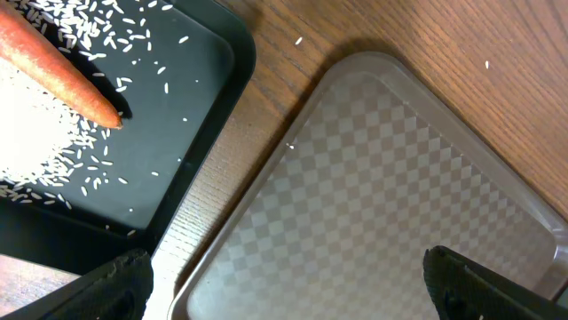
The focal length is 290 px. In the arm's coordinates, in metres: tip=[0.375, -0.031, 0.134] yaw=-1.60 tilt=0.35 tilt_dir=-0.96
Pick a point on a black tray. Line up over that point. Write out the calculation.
Black tray: pixel (56, 236)
Going straight down, the gripper lands at: (234, 158)
Gap right in the picture ≈ -0.125 m
Gap up in the picture ≈ -0.045 m
Picture right, in the arm's axes = (cos(yaw), sin(yaw)) = (cos(-1.60), sin(-1.60)) = (-0.029, -1.000)
Picture up, in the arm's axes = (-sin(yaw), cos(yaw)) = (1.000, -0.029)
Move = gap right × picture right + gap up × picture up = -0.125 × (-0.029, -1.000) + (-0.045) × (1.000, -0.029) = (-0.041, 0.126) m
New position = tip + move = (0.375, -0.031) + (-0.041, 0.126) = (0.334, 0.095) m
Distance to move = √((-0.041)² + 0.126²) = 0.133 m
Lined up to begin with (within 0.02 m)? 0.133 ≥ 0.02, so no
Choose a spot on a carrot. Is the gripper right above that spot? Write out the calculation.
Carrot: pixel (27, 49)
Going straight down, the gripper lands at: (234, 158)
Gap right in the picture ≈ -0.115 m
Gap up in the picture ≈ 0.075 m
Picture right, in the arm's axes = (cos(yaw), sin(yaw)) = (cos(-1.60), sin(-1.60)) = (-0.029, -1.000)
Picture up, in the arm's axes = (-sin(yaw), cos(yaw)) = (1.000, -0.029)
Move = gap right × picture right + gap up × picture up = -0.115 × (-0.029, -1.000) + 0.075 × (1.000, -0.029) = (0.078, 0.113) m
New position = tip + move = (0.375, -0.031) + (0.078, 0.113) = (0.453, 0.082) m
Distance to move = √(0.078² + 0.113²) = 0.137 m
Lined up (within 0.02 m)? 0.137 ≥ 0.02, so no
